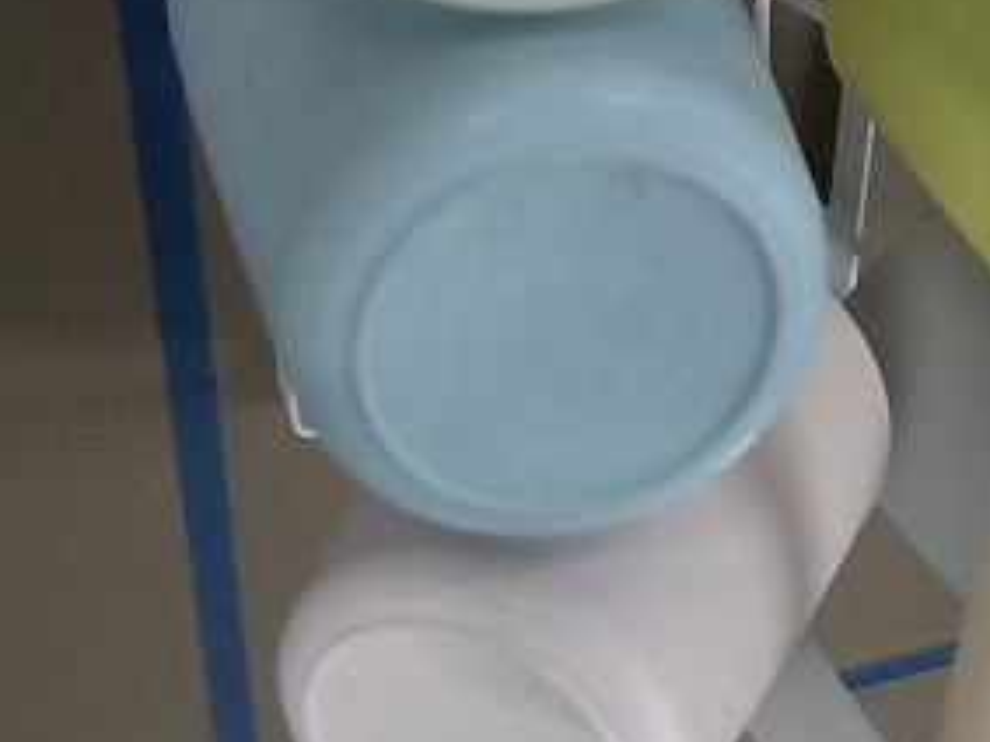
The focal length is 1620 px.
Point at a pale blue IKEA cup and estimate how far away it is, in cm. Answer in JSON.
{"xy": [529, 236], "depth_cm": 15.7}
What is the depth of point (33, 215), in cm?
30.2
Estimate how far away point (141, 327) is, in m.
0.324
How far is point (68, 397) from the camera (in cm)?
32.6
